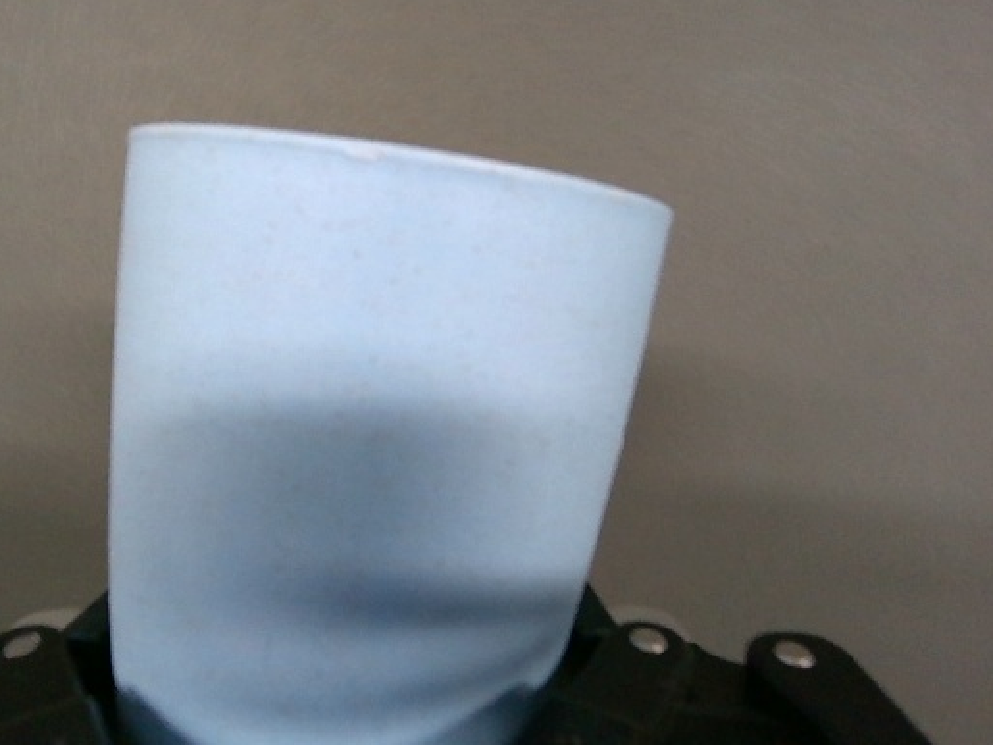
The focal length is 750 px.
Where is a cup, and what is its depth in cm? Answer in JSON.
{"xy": [380, 351], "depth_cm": 7.8}
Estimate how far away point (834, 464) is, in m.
0.26
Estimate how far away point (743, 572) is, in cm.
26.3
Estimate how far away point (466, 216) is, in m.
0.08
